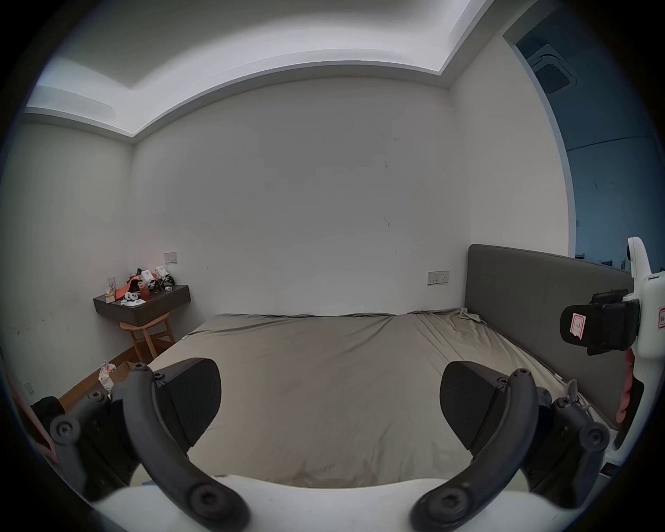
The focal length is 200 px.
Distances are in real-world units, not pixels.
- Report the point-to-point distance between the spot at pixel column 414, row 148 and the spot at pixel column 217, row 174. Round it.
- Around 148cm.
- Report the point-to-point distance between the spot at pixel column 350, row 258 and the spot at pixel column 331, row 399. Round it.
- Around 89cm.
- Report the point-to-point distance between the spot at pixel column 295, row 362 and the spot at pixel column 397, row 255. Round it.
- Around 93cm.
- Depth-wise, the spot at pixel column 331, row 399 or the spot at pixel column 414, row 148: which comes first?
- Going with the spot at pixel column 331, row 399.
